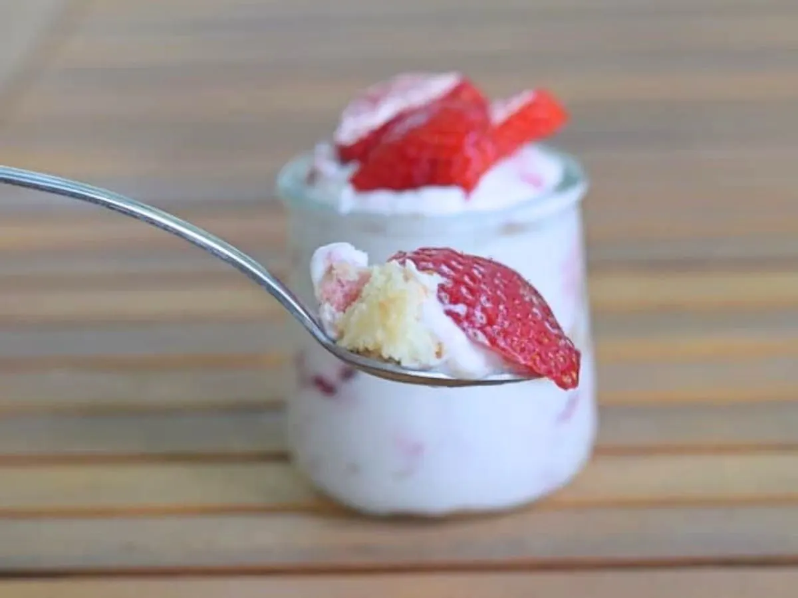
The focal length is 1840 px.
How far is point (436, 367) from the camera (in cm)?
36.0
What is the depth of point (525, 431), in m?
0.414
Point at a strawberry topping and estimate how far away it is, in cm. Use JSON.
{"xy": [437, 131], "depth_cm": 40.2}
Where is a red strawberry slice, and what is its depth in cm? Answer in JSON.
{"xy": [501, 311], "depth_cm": 36.2}
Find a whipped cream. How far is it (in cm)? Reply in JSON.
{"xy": [437, 200], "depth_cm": 39.8}
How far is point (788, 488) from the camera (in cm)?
41.9
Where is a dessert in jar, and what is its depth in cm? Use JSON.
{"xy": [466, 210], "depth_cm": 39.9}
